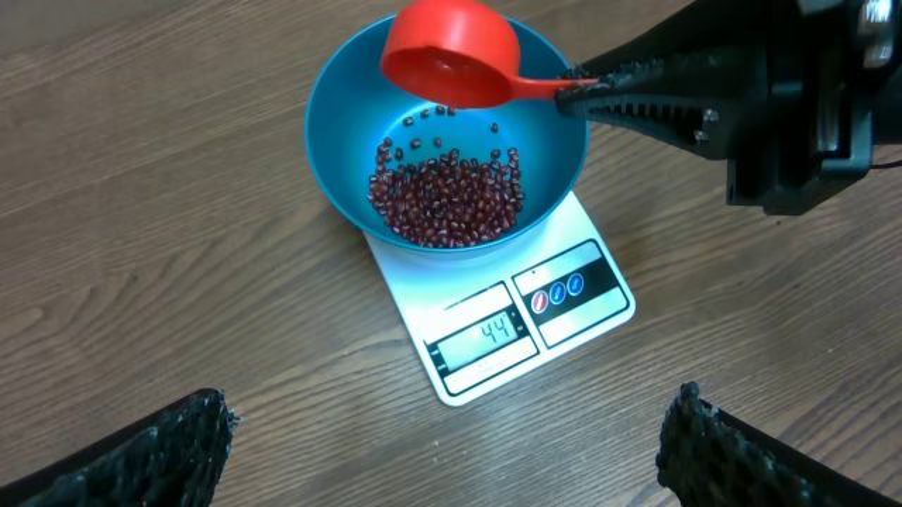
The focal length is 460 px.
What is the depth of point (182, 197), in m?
0.37
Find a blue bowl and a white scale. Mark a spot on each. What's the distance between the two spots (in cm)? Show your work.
Blue bowl: at (358, 106), depth ≈ 31.5 cm
White scale: at (505, 304), depth ≈ 31.8 cm
Gap in the image plane ≈ 17.0 cm
Depth gap = 31.8 - 31.5 = 0.3 cm
Total distance = √(gap in the image plane² + depth gap²) = √(17.0² + 0.3²) = 17.0 cm
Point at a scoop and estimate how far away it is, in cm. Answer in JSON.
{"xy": [453, 47], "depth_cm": 18.5}
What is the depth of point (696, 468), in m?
0.09
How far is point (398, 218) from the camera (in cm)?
31.2
